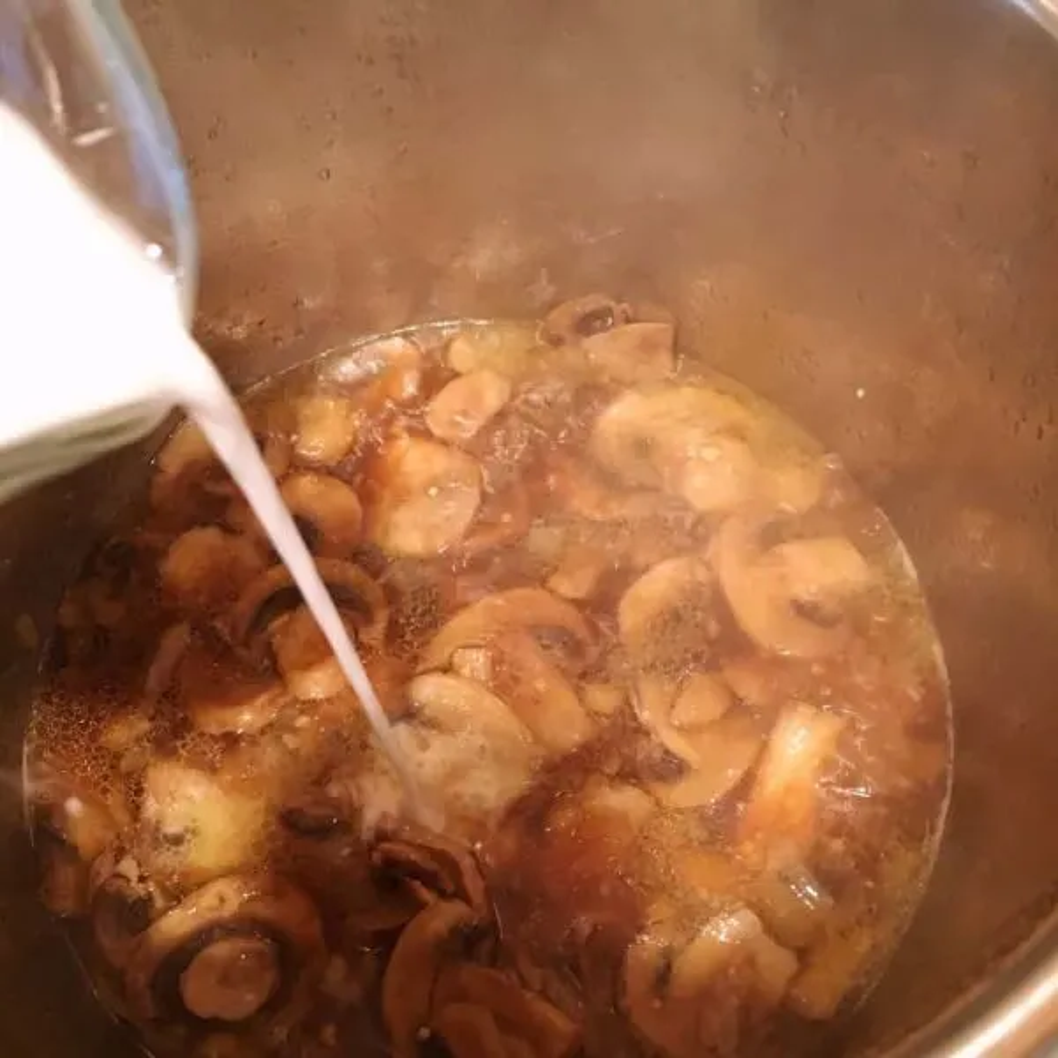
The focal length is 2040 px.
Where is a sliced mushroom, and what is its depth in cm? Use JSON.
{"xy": [230, 954], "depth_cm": 40.1}
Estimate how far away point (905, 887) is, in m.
0.412
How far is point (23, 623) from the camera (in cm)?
43.8
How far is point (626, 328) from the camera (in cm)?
46.6
